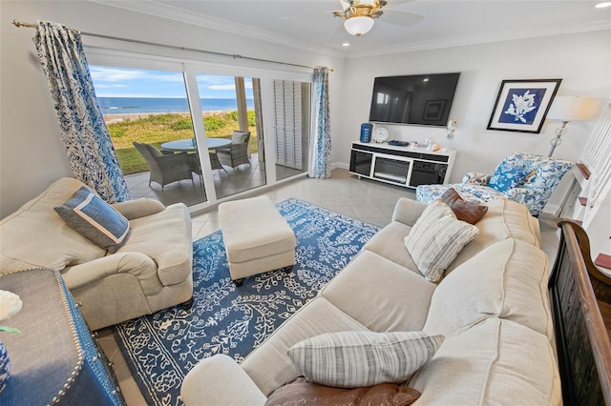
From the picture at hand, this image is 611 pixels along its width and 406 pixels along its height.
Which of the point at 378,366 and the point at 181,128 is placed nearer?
the point at 378,366

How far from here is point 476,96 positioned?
11.6ft

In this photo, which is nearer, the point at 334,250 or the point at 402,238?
the point at 402,238

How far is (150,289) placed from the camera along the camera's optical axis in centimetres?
154

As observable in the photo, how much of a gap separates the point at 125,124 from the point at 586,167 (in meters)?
5.41

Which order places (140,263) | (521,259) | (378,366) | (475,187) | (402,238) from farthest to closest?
1. (475,187)
2. (402,238)
3. (140,263)
4. (521,259)
5. (378,366)

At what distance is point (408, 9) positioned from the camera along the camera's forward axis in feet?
7.70

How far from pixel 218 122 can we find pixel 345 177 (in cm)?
264

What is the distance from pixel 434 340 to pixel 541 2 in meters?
3.36

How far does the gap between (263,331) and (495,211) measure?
1.82m

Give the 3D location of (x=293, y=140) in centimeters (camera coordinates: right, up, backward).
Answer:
(-24, 128, -469)

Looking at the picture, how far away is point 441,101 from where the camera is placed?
12.2 ft

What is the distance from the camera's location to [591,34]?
106 inches

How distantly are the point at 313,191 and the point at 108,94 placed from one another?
290 cm

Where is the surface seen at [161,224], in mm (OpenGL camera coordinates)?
(-1255, -188, -2006)

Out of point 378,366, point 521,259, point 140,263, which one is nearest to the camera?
point 378,366

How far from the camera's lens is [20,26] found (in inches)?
67.3

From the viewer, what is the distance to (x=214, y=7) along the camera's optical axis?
2400 millimetres

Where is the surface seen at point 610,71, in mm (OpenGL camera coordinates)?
(3574, 1538, -2691)

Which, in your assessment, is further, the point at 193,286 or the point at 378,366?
the point at 193,286

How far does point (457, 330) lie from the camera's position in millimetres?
889

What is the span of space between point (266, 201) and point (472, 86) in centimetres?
362

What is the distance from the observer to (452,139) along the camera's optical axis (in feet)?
12.7
